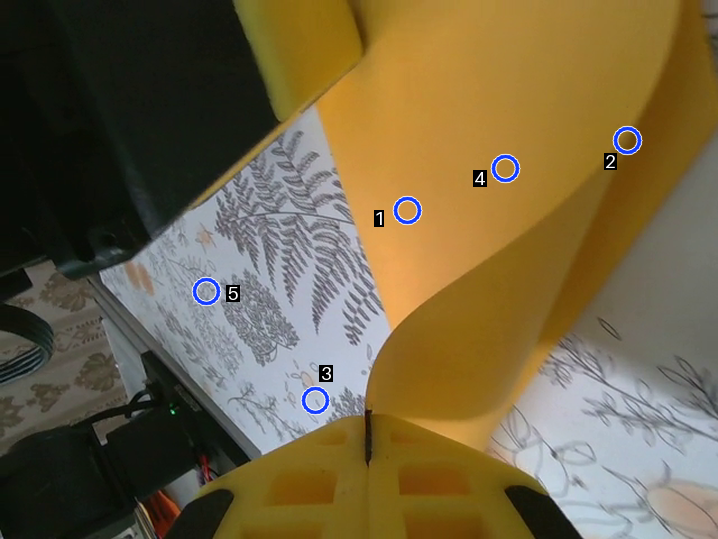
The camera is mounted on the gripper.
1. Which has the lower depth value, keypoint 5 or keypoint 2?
keypoint 2
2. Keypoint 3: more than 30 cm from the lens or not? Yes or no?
no
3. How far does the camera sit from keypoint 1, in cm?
12.4 cm
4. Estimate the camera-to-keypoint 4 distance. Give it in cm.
9.8 cm
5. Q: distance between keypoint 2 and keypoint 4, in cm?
2.5 cm
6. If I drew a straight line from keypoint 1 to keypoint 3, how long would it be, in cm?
12.0 cm
